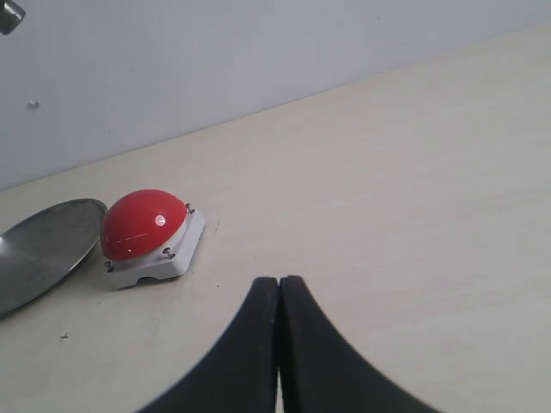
**Question:** How far back from the lens is the spot at (25, 292) in inches?
**Answer:** 19.7 inches.

**Question:** How far back from the lens is the spot at (393, 197) in inches?
**Answer:** 16.4 inches.

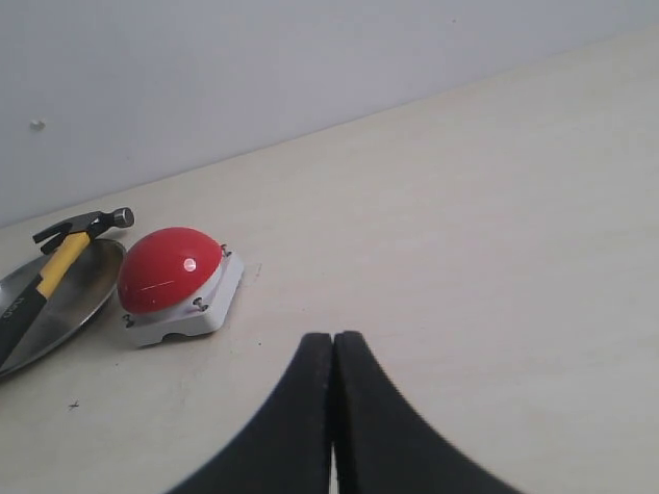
**Question:** How far back from the lens is the spot at (482, 407) in inches?
**Answer:** 11.7 inches.

**Question:** How far back from the lens is the spot at (229, 285) in inches?
**Answer:** 17.7 inches.

